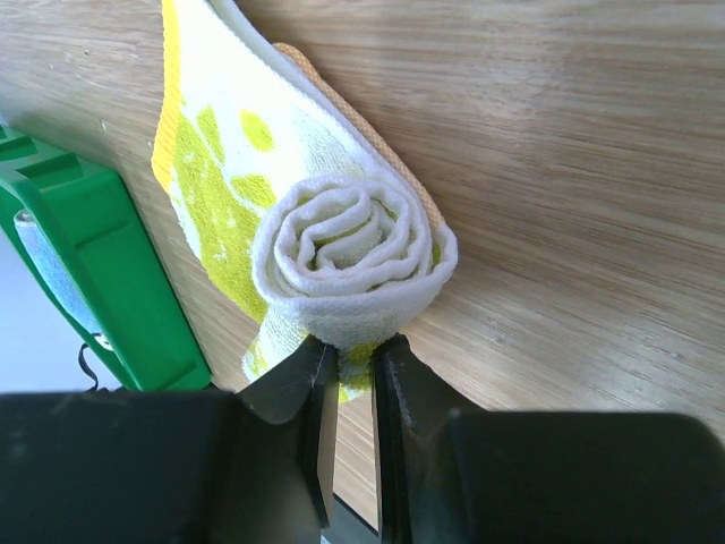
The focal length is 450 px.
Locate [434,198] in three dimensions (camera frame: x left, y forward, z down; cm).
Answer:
(-2.0, 12.8, -2.1)

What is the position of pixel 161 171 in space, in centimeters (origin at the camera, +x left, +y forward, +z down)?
(9.5, 20.6, -4.7)

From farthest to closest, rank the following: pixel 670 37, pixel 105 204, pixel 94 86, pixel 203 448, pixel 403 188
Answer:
pixel 105 204
pixel 94 86
pixel 403 188
pixel 670 37
pixel 203 448

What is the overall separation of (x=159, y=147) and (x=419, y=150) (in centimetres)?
13.7

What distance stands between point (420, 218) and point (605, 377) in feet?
0.216

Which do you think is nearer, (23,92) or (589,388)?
(589,388)

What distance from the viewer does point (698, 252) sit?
8.7 cm

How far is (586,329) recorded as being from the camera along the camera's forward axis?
0.114 m

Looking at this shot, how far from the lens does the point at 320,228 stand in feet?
0.362

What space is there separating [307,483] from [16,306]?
2.464 feet

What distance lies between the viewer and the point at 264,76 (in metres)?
0.131

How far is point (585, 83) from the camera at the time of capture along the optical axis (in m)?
0.086

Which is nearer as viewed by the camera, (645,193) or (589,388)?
(645,193)

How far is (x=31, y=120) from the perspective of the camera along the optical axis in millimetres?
422

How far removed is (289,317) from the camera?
109 millimetres

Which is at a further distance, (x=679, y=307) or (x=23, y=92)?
(x=23, y=92)

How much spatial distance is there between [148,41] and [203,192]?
0.074m

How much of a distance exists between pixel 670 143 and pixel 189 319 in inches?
14.76

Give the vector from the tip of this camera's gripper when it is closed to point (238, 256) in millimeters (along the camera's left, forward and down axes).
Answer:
(50, 38, -24)

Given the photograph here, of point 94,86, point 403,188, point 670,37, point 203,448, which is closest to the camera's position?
point 203,448

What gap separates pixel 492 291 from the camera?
0.428 ft

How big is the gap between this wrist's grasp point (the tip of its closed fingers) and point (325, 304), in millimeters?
48

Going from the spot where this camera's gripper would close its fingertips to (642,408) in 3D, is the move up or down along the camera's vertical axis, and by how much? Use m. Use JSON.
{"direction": "down", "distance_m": 0.018}

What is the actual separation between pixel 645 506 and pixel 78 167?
0.389 m

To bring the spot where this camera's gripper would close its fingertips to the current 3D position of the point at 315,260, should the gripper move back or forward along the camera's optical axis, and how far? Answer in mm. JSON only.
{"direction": "back", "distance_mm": 38}

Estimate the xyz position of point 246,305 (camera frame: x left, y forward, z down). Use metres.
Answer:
(0.054, 0.205, 0.016)

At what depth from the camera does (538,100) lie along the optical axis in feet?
0.309
